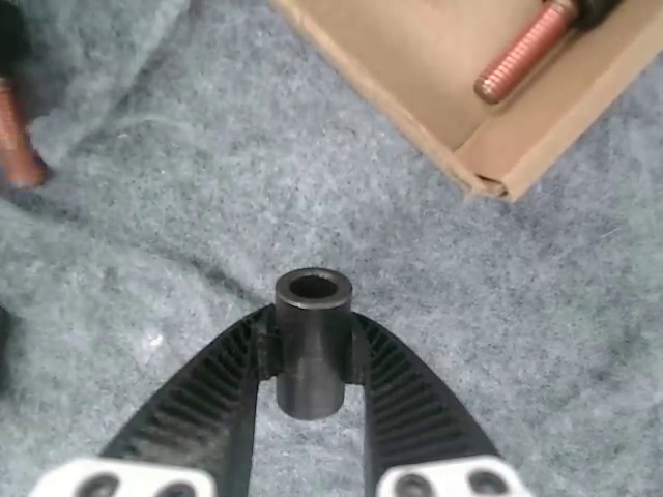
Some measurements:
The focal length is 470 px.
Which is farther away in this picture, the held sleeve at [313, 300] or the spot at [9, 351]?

The spot at [9, 351].

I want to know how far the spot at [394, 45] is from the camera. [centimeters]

13.7 cm.

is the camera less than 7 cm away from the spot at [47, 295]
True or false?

False.

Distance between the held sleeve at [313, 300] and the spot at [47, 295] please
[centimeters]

9.1 cm.

